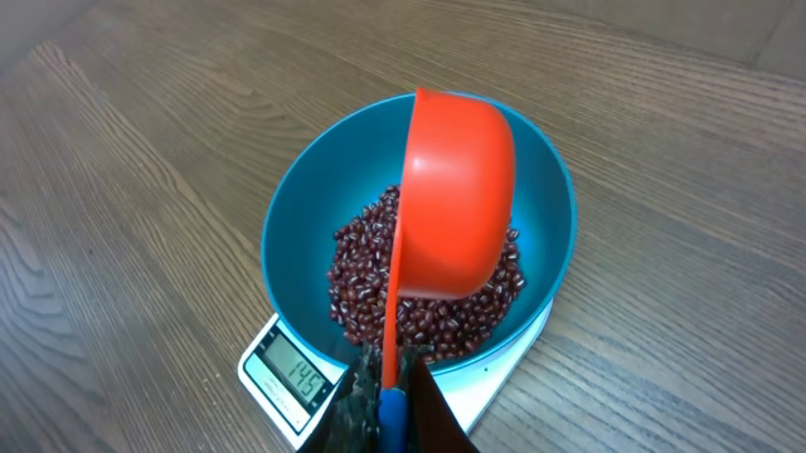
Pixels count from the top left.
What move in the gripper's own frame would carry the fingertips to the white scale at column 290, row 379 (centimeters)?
Left by 8 cm; down by 14 cm; forward by 14 cm
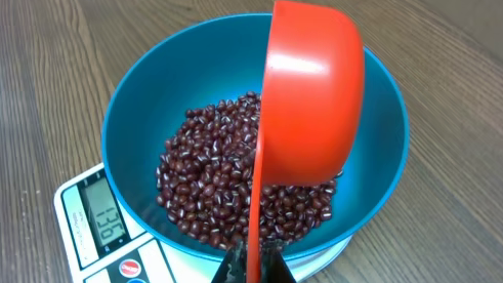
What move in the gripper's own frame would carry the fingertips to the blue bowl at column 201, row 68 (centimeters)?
Left by 5 cm; up by 2 cm; forward by 17 cm
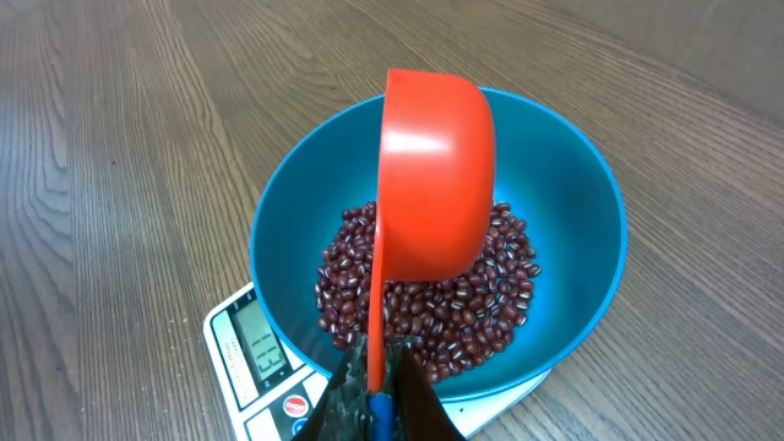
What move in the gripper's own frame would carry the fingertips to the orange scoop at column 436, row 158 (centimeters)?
Right by 1 cm; up by 4 cm; forward by 2 cm
